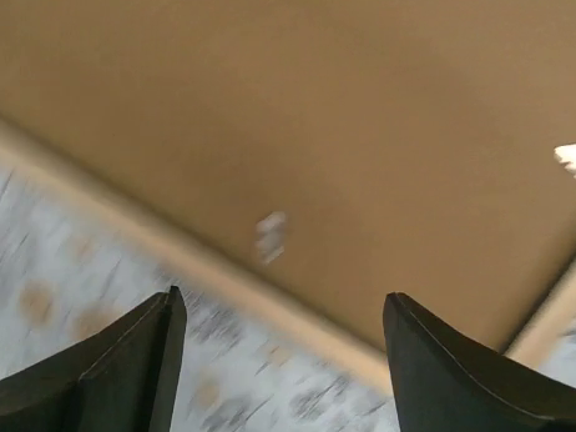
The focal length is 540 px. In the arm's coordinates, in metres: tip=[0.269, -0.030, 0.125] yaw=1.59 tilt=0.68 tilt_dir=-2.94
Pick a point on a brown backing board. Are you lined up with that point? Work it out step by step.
Brown backing board: pixel (342, 79)
Going straight down, the gripper lands at: (319, 223)
Offset right in the image ≈ 0.009 m
Offset up in the image ≈ 0.067 m
Image right, in the arm's axes = (cos(yaw), sin(yaw)) = (cos(1.59), sin(1.59)) = (-0.019, 1.000)
Image up, in the arm's axes = (-sin(yaw), cos(yaw)) = (-1.000, -0.019)
Move = offset right × image right + offset up × image up = 0.009 × (-0.019, 1.000) + 0.067 × (-1.000, -0.019) = (-0.067, 0.008) m
Goal = tip + move = (0.269, -0.030) + (-0.067, 0.008) = (0.202, -0.022) m
Distance to move = √((-0.067)² + 0.008²) = 0.067 m
Lined up (within 0.02 m)? 0.067 ≥ 0.02, so no
